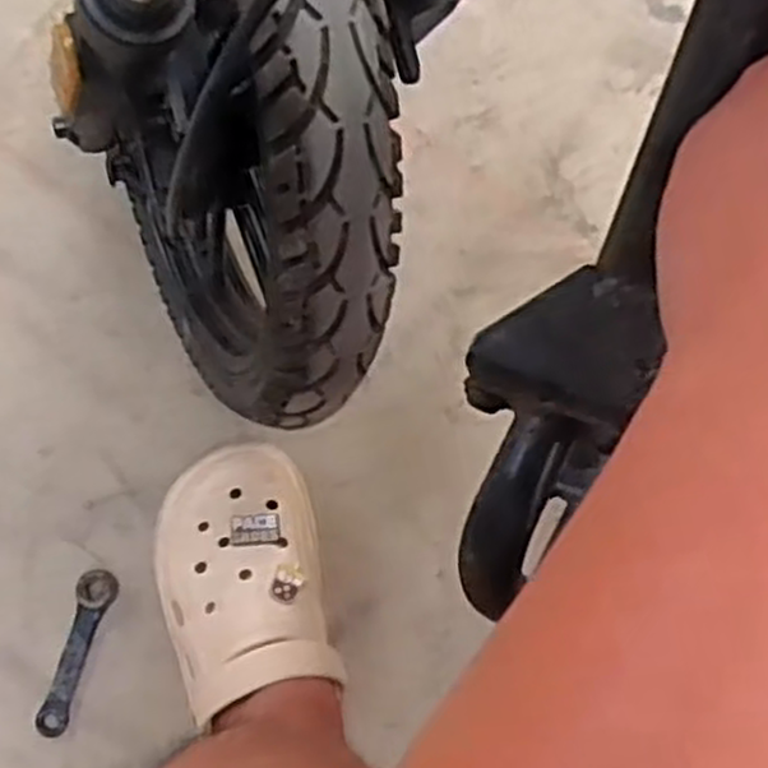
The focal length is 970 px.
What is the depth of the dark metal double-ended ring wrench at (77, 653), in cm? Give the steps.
Edge pixels: (104, 568), (41, 736)
Actual span across the line of sight ≈ 13.4 cm
Apparent span = sqrt((104 - 41)^2 + (736 - 568)^2) = 179 px
Depth = focal length * actual span / apparent span = 970 * 13.4 / 179 = 72.6 cm
